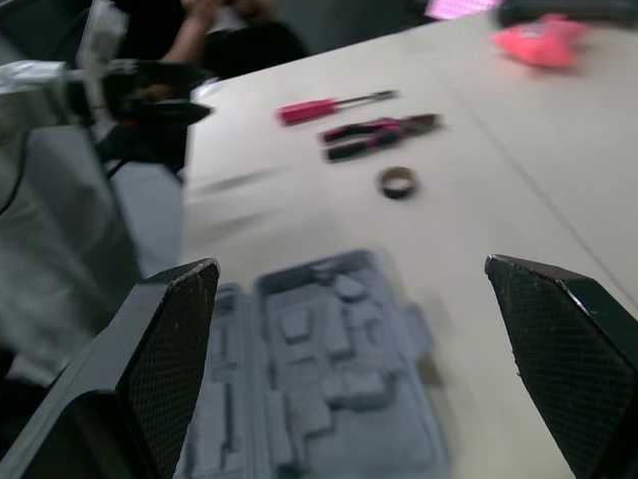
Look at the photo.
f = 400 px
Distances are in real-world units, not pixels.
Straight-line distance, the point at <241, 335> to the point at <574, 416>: 302mm.
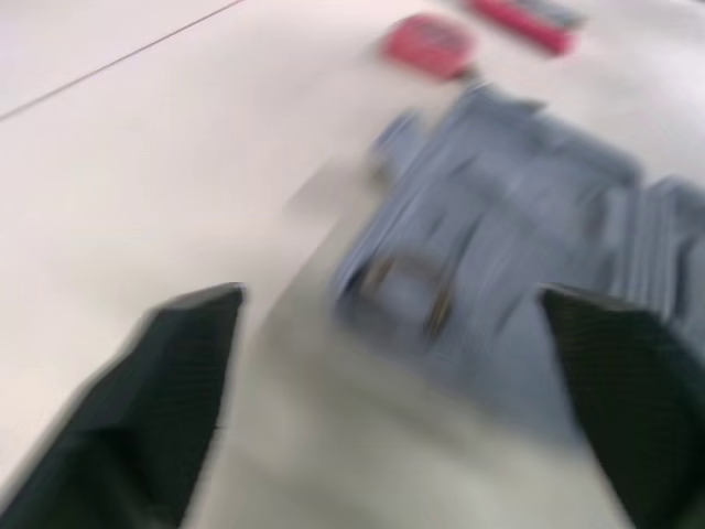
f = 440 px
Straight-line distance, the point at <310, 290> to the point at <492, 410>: 85mm.
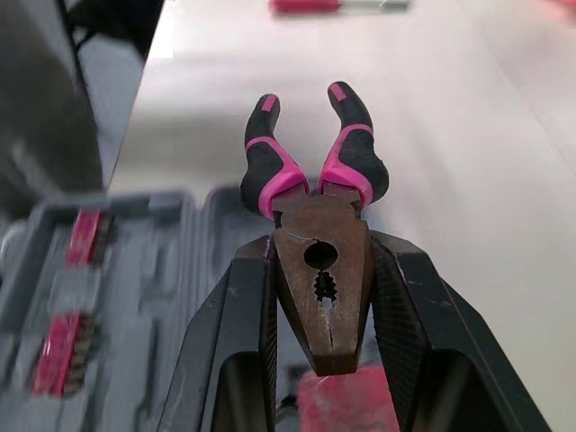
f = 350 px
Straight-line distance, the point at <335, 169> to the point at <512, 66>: 383mm.
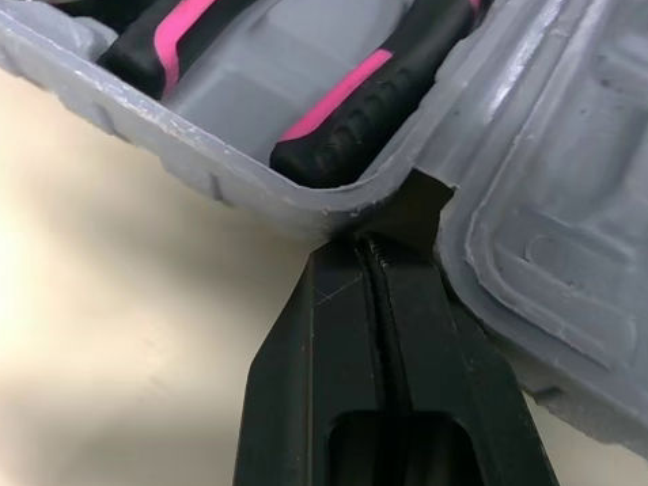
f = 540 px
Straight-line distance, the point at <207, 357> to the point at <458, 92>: 63mm.
